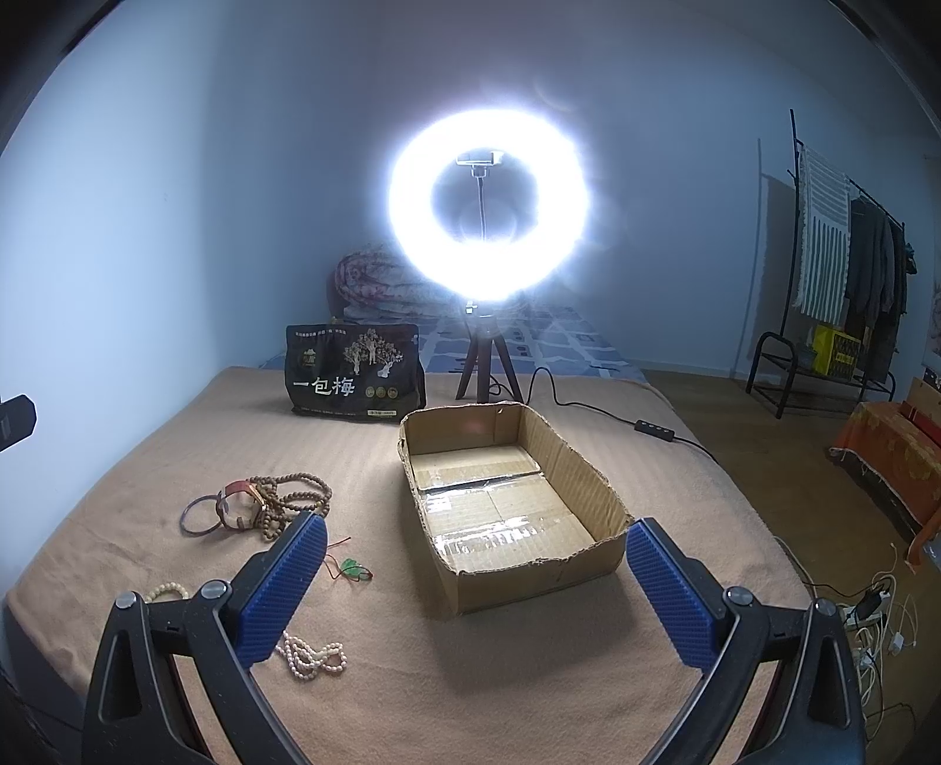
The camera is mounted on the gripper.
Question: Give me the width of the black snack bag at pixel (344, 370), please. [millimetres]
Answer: 149 millimetres

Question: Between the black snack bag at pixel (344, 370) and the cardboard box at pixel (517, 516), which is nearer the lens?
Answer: the cardboard box

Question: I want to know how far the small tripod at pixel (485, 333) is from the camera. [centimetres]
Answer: 53.7 centimetres

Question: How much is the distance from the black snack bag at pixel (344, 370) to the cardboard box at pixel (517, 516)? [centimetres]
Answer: 35.7 centimetres

